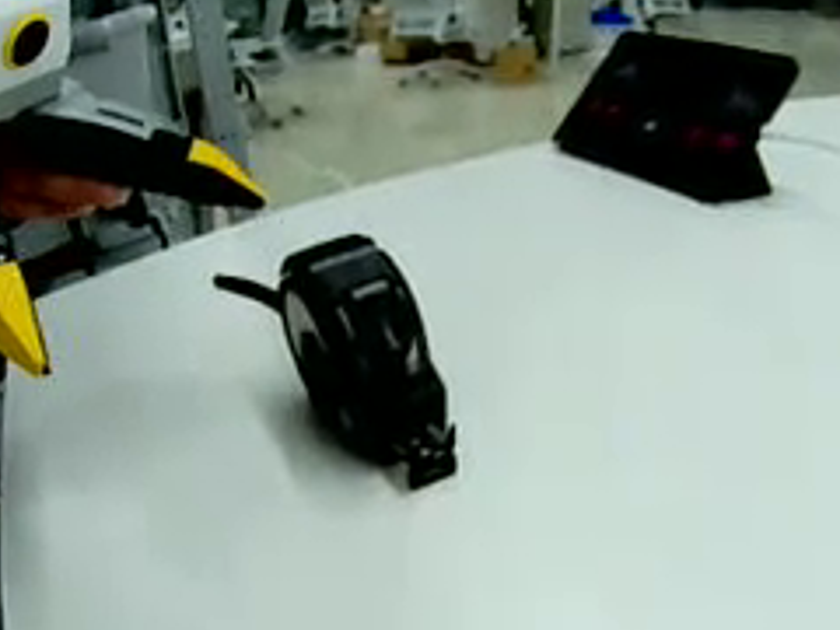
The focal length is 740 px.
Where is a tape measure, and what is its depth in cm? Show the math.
Position in the image: (369, 348)
Edges: (291, 255), (454, 469)
Size in the image = √((454 - 291)² + (469 - 255)²) = 269 px
True size ≈ 11.5 cm
Distance = focal length · true size / size in the image = 740 · 11.5 / 269 = 31.6 cm
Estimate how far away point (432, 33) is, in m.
4.317
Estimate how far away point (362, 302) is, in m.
0.294
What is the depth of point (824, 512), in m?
0.273
